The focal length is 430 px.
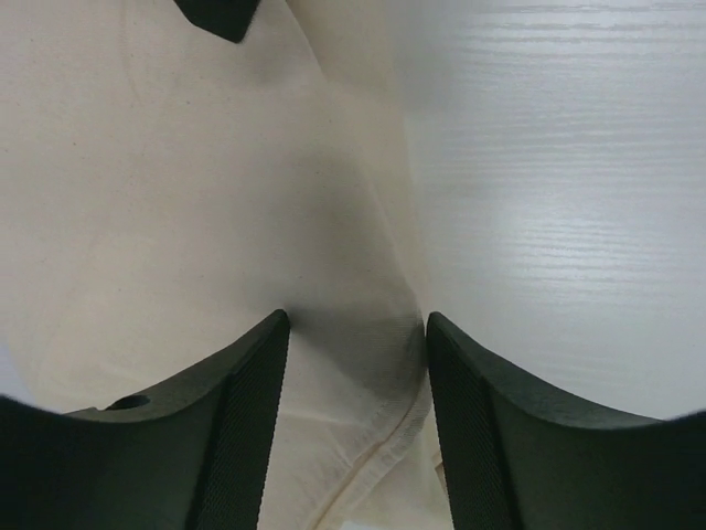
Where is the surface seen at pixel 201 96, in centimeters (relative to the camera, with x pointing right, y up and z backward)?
(-5.9, 6.3, -15.8)

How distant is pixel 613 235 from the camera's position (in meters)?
0.186

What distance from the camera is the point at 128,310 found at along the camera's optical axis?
177 mm

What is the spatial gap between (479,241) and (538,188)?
34mm

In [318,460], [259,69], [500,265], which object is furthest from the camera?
[500,265]

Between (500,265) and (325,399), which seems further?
(500,265)

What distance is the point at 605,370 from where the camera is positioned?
20.5 centimetres

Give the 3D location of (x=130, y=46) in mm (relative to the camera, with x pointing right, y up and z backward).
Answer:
(-87, 84, -161)

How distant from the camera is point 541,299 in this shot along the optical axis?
0.200m

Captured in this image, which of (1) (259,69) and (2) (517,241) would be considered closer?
(1) (259,69)

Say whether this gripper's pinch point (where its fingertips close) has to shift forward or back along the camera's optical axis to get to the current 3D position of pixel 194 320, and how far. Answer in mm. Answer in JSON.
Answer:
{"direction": "forward", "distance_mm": 23}

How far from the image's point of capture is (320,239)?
15.4 centimetres

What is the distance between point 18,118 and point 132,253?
0.235 feet

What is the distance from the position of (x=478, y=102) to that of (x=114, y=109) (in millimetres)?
147

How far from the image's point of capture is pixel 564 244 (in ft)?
0.626

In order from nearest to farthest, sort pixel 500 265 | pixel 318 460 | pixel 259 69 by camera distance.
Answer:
pixel 259 69 → pixel 318 460 → pixel 500 265

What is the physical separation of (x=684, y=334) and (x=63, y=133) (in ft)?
0.915

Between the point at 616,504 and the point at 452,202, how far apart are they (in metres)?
0.157

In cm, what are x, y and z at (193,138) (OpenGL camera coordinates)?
(-6.2, 4.8, -16.0)

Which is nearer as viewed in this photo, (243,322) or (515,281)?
(243,322)

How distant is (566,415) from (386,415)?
3.81 inches

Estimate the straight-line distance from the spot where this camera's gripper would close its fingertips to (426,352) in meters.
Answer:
0.026

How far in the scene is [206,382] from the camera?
0.290ft

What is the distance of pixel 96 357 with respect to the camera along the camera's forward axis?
185mm

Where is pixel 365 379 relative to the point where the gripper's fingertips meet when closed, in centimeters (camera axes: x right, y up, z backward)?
(0.3, -2.0, -0.8)

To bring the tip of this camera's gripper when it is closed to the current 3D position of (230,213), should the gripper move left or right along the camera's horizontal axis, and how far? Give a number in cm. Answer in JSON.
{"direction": "left", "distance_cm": 4.8}

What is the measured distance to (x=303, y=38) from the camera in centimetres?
15.4
